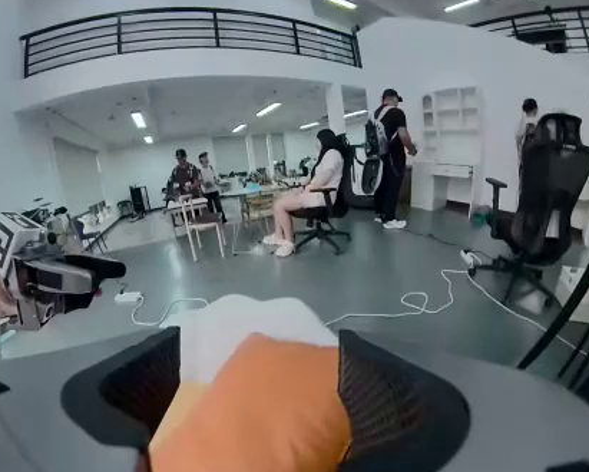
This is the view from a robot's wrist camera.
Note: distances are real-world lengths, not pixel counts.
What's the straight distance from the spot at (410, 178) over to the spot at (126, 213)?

It's about 8.43 meters.

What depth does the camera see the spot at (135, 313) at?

It's about 1.30 meters away.

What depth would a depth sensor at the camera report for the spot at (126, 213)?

About 6.27 meters.

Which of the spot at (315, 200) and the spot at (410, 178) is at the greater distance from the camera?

The more distant is the spot at (410, 178).

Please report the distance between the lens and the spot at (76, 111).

It's about 2.47 meters away.

